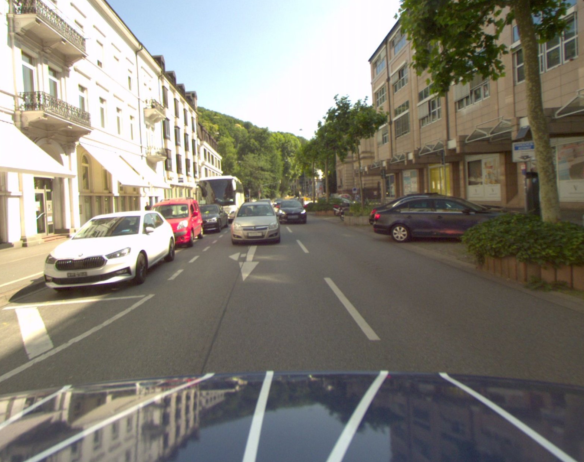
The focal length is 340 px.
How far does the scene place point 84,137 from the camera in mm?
17834

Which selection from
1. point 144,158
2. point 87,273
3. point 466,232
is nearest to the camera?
point 87,273

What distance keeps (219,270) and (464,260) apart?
6.02 meters

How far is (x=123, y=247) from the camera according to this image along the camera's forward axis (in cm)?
651

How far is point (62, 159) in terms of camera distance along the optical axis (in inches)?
628

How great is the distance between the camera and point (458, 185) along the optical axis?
973 inches

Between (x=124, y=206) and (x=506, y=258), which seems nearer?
(x=506, y=258)

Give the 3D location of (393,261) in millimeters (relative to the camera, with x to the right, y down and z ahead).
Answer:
(2583, 747, 8970)

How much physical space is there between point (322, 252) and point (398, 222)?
286cm

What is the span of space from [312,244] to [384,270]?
4.36 metres

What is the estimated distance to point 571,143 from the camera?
15383 millimetres

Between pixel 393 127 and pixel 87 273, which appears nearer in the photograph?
pixel 87 273

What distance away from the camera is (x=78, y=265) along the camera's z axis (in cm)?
575

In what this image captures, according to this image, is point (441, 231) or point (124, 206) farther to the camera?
point (124, 206)

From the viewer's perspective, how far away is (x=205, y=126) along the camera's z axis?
55.2 m

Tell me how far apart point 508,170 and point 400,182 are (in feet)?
50.3

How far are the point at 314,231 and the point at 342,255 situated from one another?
680 cm

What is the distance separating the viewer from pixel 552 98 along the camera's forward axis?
50.5 ft

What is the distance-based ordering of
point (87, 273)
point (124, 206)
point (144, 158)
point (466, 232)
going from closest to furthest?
point (87, 273) → point (466, 232) → point (124, 206) → point (144, 158)

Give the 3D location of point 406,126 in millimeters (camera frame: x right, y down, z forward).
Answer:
(10355, -9498, 30688)

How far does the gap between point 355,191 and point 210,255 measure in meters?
45.5

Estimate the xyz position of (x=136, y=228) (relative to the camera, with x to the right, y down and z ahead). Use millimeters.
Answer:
(-3751, -68, 7921)

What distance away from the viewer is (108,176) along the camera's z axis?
2126cm
